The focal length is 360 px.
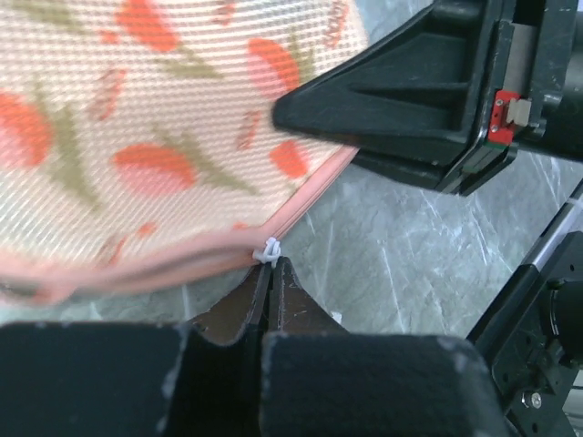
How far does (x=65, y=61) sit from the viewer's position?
0.115m

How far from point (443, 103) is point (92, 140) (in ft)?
0.425

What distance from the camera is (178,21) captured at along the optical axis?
134 mm

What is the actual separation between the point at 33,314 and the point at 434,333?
0.723 ft

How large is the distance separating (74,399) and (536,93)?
15.0 centimetres

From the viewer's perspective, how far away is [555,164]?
1.185 ft

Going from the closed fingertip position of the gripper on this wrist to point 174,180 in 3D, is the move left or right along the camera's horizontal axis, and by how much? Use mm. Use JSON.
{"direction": "left", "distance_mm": 36}

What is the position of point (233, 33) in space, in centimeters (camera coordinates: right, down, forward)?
(-2.3, -7.6, 14.3)

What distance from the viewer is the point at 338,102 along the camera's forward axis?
0.487ft

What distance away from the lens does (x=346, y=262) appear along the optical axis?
0.693 feet

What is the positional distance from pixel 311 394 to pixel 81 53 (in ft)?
0.437

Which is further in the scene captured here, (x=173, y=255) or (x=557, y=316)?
(x=557, y=316)

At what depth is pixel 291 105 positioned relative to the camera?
0.150 m

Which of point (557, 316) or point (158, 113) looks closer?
point (158, 113)

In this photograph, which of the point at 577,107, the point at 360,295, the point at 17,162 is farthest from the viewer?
the point at 360,295

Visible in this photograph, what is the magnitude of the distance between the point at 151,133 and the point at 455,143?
108 millimetres

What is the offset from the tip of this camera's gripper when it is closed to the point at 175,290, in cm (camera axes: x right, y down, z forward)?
(-4.7, 1.5, 1.5)

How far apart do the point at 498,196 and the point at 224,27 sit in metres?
0.264

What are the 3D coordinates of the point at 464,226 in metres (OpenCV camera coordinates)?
(0.132, 0.004, 0.269)

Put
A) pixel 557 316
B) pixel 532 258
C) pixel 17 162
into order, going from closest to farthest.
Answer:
pixel 17 162 → pixel 557 316 → pixel 532 258

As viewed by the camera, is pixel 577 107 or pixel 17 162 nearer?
pixel 17 162

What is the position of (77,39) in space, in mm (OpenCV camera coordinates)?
(-71, -60, 118)

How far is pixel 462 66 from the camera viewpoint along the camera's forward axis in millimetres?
144

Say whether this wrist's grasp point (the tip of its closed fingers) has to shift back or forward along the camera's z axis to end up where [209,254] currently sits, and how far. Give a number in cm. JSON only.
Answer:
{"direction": "back", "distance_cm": 1.9}

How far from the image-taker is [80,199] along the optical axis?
11.6 cm

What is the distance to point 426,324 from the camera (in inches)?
9.00

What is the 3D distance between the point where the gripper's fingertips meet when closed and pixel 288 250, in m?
0.047
